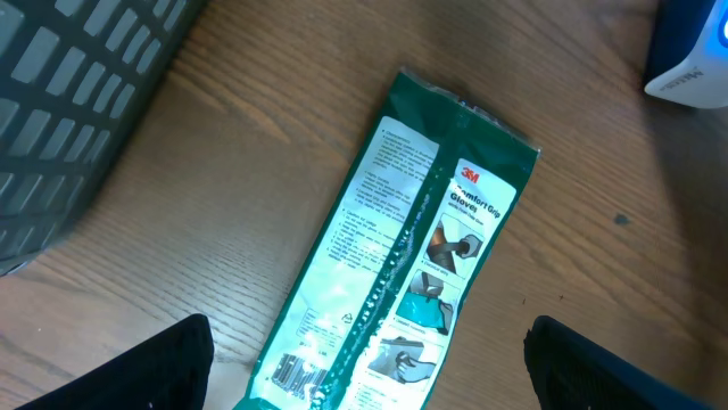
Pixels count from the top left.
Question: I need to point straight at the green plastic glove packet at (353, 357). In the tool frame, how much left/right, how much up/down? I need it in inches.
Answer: left: 0.4 in and down: 6.1 in

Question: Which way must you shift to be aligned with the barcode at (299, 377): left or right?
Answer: left

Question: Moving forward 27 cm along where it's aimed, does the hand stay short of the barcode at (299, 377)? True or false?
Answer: false

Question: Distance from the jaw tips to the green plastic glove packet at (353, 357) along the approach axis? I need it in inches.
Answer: 5.1 in

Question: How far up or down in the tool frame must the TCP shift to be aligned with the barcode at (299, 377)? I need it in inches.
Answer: down: 6.6 in

